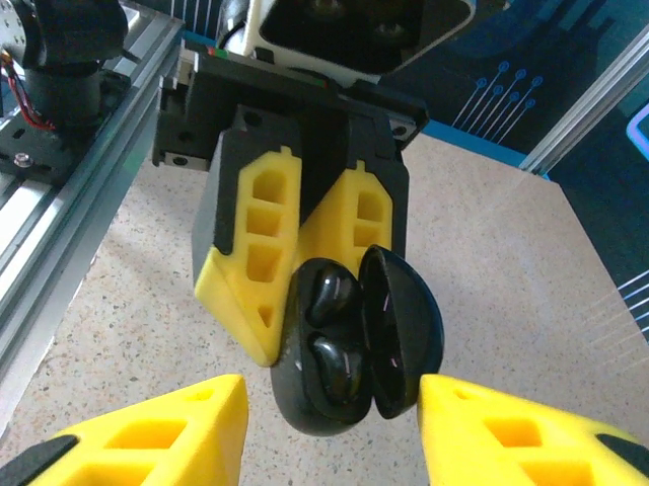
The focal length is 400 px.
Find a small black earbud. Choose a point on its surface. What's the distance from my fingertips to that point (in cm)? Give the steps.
Where the fingertips would meet: at (331, 394), depth: about 9.3 cm
Small black earbud: at (341, 359), depth: about 9.8 cm
Ahead = object depth - fingertip depth = 9.8 - 9.3 = 0.5 cm
Right of the fingertips: about 0.2 cm
Down from the fingertips: about -0.7 cm
Distance = sqrt(ahead^2 + right^2 + down^2) = sqrt(0.5^2 + 0.2^2 + (-0.7)^2) = 0.9 cm
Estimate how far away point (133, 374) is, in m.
0.293
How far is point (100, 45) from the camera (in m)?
0.348
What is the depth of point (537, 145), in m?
0.818
